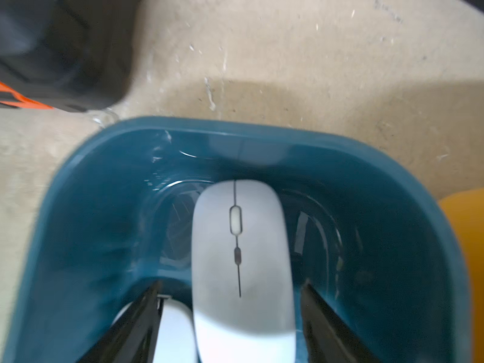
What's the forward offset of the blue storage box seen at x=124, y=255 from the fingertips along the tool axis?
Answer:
38 mm
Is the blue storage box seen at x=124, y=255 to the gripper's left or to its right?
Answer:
left
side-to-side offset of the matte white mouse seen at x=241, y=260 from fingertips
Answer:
7 mm right
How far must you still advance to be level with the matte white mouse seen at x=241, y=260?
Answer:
14 mm
